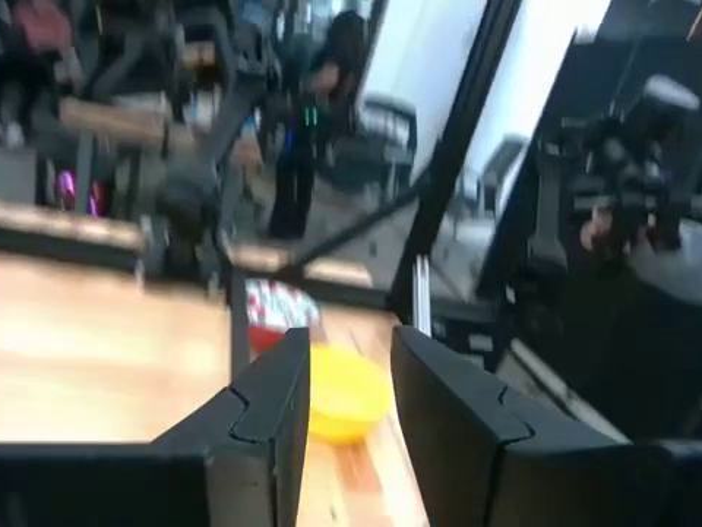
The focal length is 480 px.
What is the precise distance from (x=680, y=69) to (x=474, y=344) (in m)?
1.941

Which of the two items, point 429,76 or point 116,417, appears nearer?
point 116,417

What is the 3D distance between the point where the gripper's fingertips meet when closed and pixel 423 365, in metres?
0.026

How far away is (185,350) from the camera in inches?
11.69

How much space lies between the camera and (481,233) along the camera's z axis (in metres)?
3.442

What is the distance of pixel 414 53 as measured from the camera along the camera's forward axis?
4.122 metres

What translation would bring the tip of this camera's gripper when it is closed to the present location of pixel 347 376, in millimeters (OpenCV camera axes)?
(-6, 106, 418)

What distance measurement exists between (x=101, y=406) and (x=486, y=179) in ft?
11.549

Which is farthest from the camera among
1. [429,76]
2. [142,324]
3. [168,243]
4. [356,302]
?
[429,76]

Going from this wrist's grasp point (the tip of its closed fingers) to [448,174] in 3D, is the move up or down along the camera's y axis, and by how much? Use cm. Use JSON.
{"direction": "up", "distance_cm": 15.3}

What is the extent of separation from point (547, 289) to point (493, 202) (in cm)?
270.4

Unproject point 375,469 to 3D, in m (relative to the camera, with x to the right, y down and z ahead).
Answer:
(0.023, 0.200, 0.461)

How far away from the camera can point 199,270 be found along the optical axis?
2.246 feet

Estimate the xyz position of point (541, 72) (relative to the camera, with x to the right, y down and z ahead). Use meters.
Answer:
(1.300, -1.309, 3.360)

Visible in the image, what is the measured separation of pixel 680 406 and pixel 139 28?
2.415 meters

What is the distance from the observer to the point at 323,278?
0.820 metres

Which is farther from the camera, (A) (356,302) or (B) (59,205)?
(B) (59,205)

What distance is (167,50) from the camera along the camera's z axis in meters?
0.438

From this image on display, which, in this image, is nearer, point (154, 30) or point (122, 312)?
point (122, 312)

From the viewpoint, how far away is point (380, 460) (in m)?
0.475

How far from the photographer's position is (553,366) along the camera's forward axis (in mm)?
2668

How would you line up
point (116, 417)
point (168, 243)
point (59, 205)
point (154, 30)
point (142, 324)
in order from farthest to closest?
point (59, 205)
point (168, 243)
point (154, 30)
point (142, 324)
point (116, 417)

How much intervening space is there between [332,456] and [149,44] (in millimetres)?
424

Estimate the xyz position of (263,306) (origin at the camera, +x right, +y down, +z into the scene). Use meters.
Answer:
(-0.111, 0.055, 0.594)

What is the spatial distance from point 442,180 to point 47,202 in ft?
8.507

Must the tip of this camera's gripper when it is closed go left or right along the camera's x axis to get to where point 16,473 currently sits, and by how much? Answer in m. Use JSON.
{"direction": "left", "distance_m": 0.026}

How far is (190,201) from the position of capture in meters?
0.644
